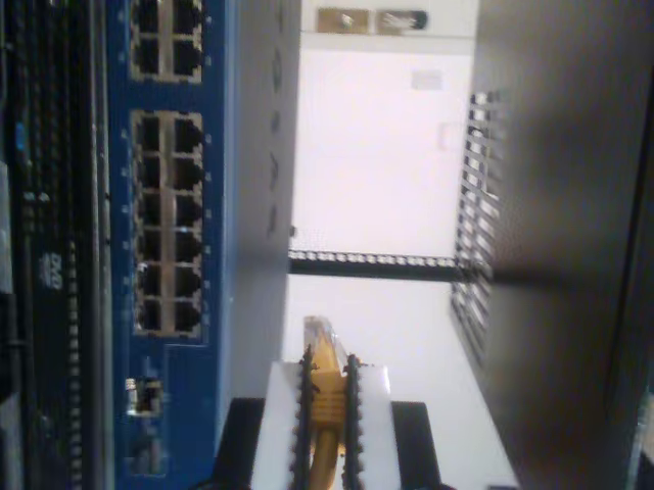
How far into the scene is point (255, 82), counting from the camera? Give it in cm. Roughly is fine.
27 cm.
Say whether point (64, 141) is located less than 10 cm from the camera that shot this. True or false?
false
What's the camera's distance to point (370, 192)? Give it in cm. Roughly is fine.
The depth is 301 cm.
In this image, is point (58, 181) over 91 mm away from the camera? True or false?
true
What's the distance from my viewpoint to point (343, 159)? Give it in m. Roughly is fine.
It's 3.09 m away.
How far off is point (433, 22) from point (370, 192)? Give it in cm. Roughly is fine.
approx 96 cm
